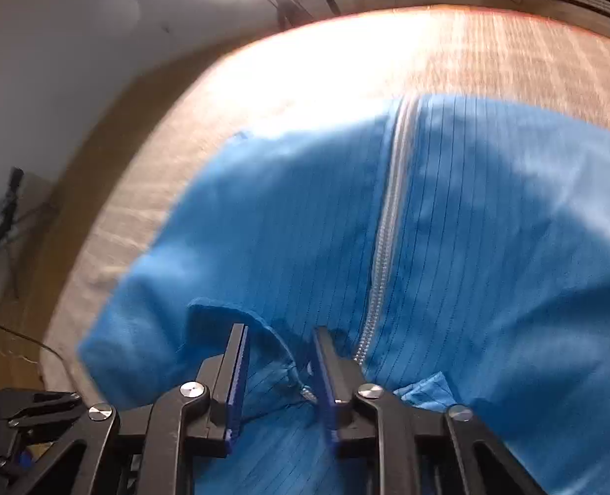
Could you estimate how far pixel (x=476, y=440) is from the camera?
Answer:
About 5.5 centimetres
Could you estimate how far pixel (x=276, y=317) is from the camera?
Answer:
About 13.8 centimetres
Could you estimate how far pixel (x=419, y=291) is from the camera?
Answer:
About 11.6 centimetres
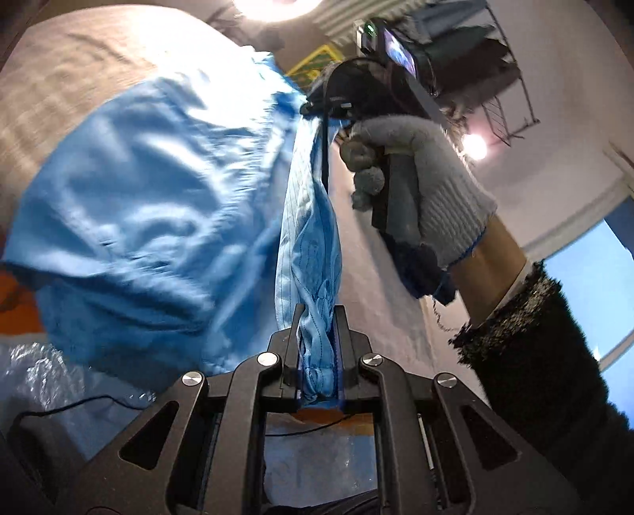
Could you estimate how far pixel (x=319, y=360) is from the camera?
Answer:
About 9.7 centimetres
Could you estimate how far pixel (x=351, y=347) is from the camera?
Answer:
About 8.9 centimetres
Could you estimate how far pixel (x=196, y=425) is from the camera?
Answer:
About 4.9 centimetres
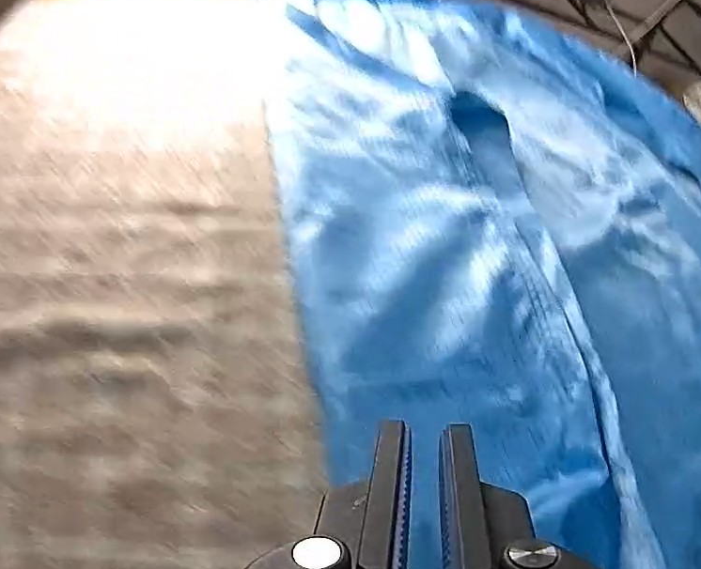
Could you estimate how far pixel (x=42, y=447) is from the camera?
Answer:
About 25.0 centimetres
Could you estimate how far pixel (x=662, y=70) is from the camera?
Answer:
About 138.3 centimetres
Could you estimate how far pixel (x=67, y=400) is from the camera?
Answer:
About 26.8 centimetres
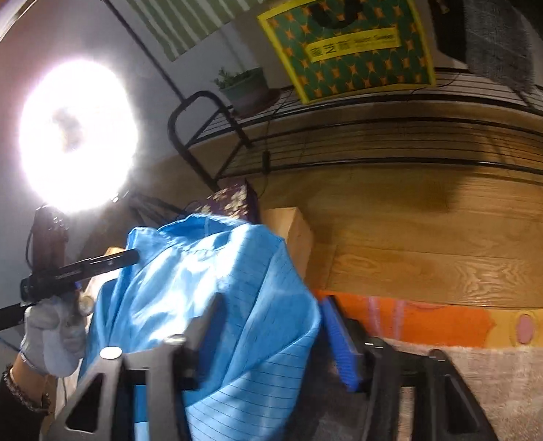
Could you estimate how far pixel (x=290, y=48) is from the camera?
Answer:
About 40.0 centimetres
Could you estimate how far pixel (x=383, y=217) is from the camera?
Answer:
About 52.2 centimetres
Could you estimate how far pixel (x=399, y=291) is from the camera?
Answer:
About 41.0 centimetres
